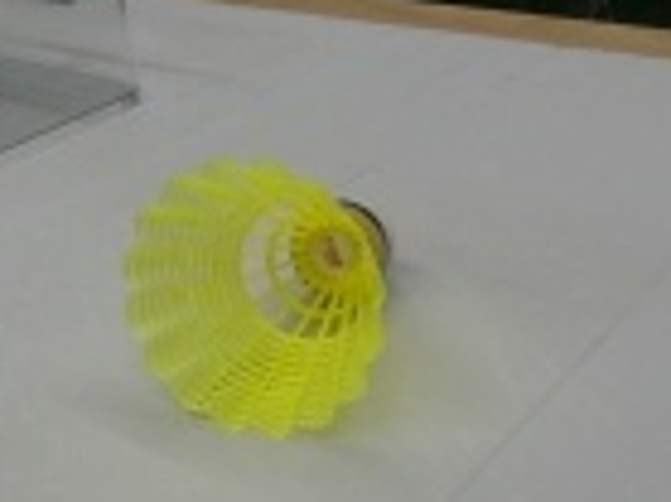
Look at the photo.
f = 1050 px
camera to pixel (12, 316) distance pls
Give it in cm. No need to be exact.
31 cm
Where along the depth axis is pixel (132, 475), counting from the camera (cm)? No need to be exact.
24 cm
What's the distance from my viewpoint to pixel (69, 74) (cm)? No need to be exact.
43 cm
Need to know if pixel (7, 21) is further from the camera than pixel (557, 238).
yep
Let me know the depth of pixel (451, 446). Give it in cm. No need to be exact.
23 cm
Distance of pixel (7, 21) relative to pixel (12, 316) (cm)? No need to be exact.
14 cm
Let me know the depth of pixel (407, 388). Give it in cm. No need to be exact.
25 cm
